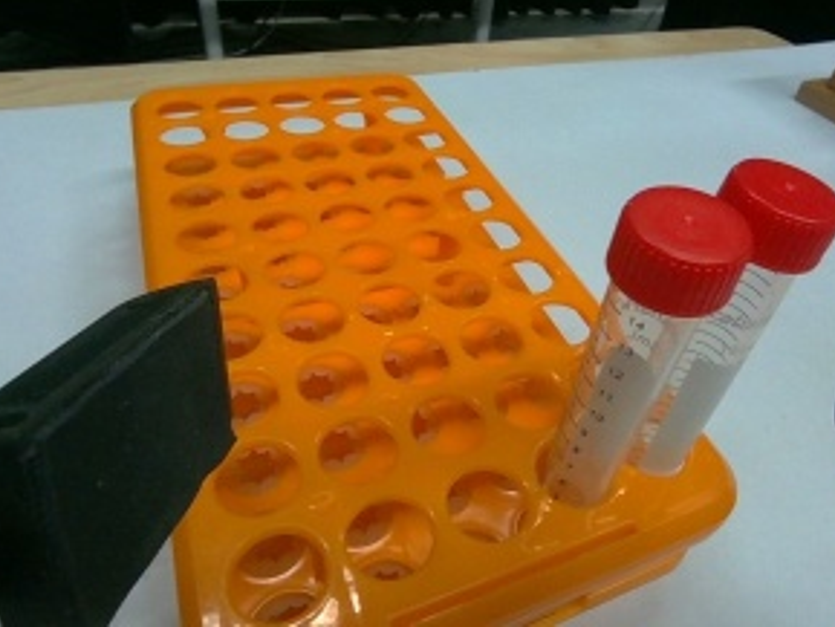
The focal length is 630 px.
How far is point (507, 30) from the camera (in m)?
2.282
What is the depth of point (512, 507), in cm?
14.1
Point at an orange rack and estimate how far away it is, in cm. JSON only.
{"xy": [374, 518], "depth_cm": 13.6}
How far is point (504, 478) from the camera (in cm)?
14.4
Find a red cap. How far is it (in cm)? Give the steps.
Position in the image: (680, 244)
Edges: (615, 230), (741, 272)
Apparent size = sqrt((741 - 615)^2 + (272 - 230)^2) = 133 px
Physical size: about 2.0 cm
Distance from the camera = focal length * physical size / apparent size = 630 * 2.0 / 133 = 9.5 cm
